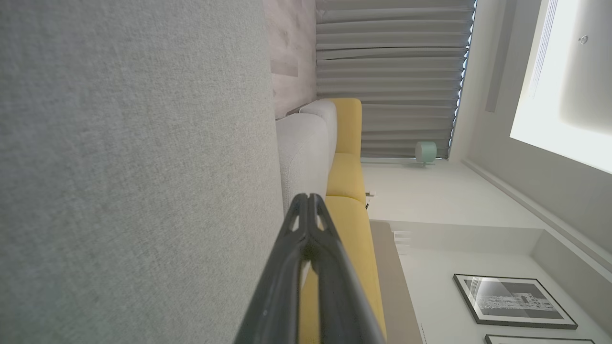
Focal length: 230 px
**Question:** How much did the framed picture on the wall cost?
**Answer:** I can't tell from the photo.

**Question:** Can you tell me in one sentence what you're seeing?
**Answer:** I see my gripper above pale grey upholstery, with yellow cushions, a grey curtain and framed pictures on a white wall beyond.

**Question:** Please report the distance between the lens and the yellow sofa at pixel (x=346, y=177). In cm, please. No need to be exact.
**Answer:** 208 centimeters

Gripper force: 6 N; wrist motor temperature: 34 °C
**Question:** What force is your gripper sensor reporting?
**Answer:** My gripper force sensor reads 6 N.

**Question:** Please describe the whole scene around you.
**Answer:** I'm in a room that appears turned on its side, with light grey upholstery filling much of the near view and yellow back cushions behind it. Past them are a pleated grey curtain, a wood-look floor and a white wall with framed pictures. A bright panel shows at the ceiling, and my dark gripper fingers reach into view.

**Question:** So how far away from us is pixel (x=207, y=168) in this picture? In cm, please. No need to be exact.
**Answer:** 18 centimeters

